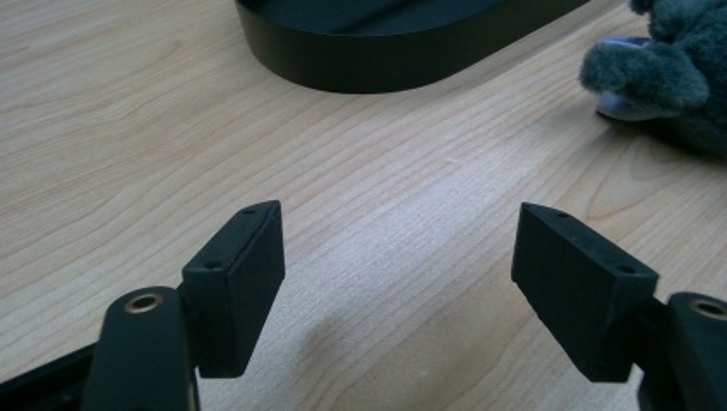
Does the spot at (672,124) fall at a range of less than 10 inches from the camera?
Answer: Yes.
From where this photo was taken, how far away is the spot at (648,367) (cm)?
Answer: 6.4 centimetres.
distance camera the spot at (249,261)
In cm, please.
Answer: 7.6 centimetres.
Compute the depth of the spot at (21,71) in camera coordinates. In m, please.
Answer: 0.209 metres.
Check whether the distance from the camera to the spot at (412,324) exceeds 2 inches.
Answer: Yes.
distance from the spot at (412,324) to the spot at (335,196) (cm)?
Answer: 5.8 centimetres.
